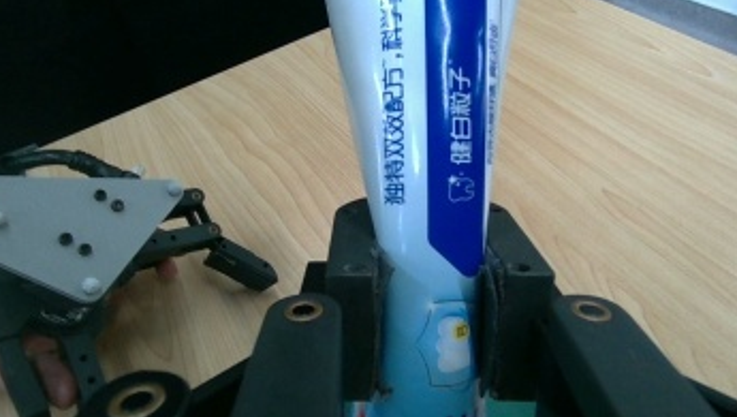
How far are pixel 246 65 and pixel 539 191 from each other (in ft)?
1.006

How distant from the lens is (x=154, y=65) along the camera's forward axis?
3.531 ft

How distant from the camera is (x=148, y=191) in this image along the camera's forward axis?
190 millimetres

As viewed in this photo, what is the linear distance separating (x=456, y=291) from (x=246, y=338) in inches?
8.56

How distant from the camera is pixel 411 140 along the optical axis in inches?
2.92

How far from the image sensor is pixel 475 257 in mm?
80

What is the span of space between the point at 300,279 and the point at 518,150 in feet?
0.596

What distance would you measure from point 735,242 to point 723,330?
0.063 metres

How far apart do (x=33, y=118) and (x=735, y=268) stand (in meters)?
1.215

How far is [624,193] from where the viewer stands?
302mm

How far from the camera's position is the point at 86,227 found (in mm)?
171

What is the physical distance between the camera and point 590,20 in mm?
439

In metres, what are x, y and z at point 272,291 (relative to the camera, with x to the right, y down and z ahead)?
(-0.059, 0.052, 0.288)

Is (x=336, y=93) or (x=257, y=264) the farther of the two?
(x=336, y=93)

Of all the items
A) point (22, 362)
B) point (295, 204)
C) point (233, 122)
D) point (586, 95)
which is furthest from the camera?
point (233, 122)

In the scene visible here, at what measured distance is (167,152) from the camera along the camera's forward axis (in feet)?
1.264

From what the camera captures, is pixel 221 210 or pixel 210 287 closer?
pixel 210 287

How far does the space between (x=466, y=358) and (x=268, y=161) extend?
0.307m

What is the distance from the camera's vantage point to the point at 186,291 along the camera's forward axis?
11.62 inches

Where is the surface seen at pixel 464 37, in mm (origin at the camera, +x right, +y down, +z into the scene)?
(15, -26, 70)

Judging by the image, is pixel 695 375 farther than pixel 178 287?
No

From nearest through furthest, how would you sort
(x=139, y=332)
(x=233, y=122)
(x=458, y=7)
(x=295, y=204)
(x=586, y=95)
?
(x=458, y=7) → (x=139, y=332) → (x=295, y=204) → (x=586, y=95) → (x=233, y=122)

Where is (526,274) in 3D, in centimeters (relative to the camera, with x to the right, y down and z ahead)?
(2.5, 1.0, 7.2)
